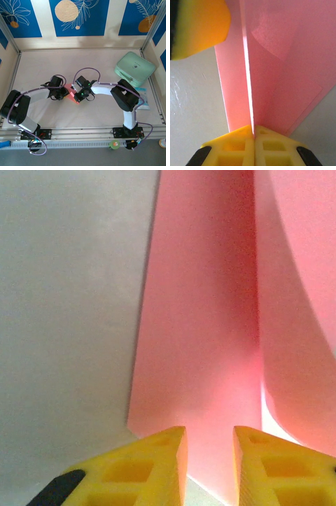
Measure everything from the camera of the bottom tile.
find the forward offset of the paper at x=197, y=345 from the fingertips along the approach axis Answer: around 1.3 cm
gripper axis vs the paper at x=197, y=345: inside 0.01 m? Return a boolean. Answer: false
